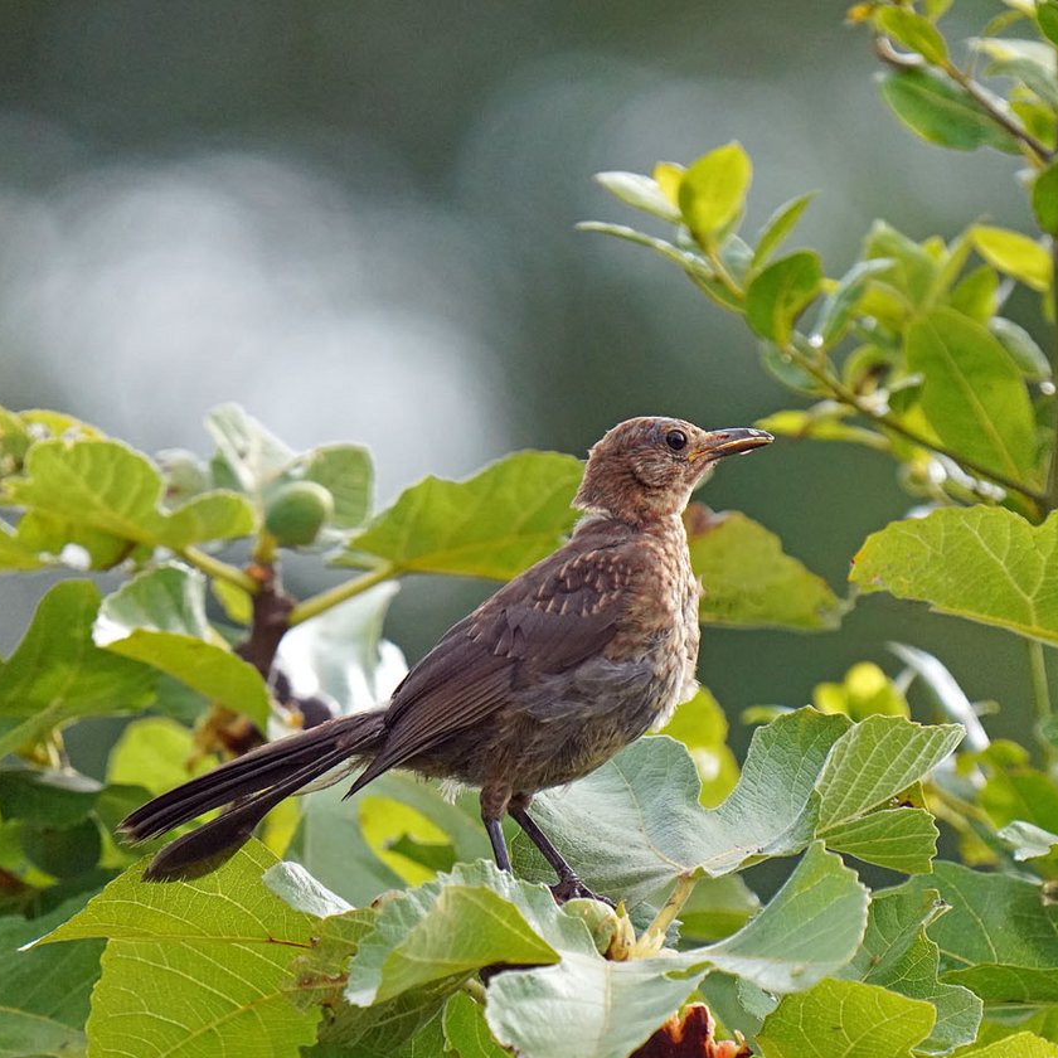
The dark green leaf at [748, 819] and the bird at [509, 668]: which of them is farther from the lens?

bird

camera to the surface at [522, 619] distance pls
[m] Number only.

1.136

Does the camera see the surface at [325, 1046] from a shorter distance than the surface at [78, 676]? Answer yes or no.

yes

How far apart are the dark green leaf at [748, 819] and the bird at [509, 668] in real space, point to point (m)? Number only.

0.255

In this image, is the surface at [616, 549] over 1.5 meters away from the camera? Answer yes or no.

no

